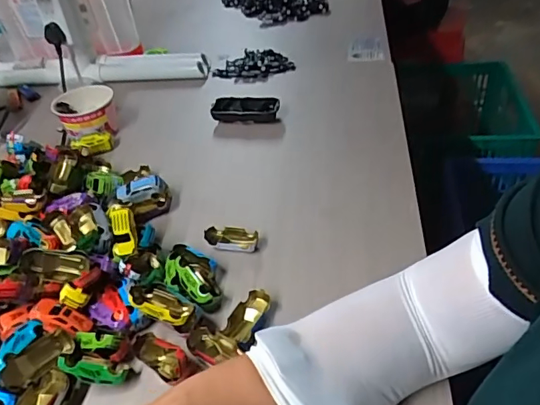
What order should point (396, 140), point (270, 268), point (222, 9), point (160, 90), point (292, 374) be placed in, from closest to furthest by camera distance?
1. point (292, 374)
2. point (270, 268)
3. point (396, 140)
4. point (160, 90)
5. point (222, 9)

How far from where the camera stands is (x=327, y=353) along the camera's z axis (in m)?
0.370

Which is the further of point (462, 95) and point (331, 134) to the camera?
point (462, 95)

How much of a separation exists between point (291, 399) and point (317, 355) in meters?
0.037

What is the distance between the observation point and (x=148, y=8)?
3.754 feet

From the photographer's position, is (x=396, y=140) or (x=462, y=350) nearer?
(x=462, y=350)

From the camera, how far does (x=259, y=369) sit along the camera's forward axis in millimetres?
366

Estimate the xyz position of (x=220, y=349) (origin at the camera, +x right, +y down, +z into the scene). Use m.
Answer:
(-0.047, 0.140, 0.467)

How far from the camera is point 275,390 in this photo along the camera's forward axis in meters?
0.353

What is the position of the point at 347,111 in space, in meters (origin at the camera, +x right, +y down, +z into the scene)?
(0.123, -0.145, 0.781)

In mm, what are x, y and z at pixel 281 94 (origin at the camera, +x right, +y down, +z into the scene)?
(17, -171, 776)

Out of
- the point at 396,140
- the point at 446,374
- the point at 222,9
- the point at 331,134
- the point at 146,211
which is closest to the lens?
the point at 446,374

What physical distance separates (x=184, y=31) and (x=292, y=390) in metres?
0.889

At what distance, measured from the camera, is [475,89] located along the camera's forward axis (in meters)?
1.479

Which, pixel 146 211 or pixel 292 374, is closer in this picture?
pixel 292 374

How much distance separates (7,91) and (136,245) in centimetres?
60.9

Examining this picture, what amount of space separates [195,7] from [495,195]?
0.794 m

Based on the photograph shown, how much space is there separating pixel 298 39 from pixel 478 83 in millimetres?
718

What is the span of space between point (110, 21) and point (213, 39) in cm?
20.6

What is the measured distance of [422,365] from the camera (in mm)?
401

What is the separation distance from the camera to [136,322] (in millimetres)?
499

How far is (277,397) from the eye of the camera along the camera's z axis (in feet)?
1.152

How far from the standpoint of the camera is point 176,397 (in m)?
0.338
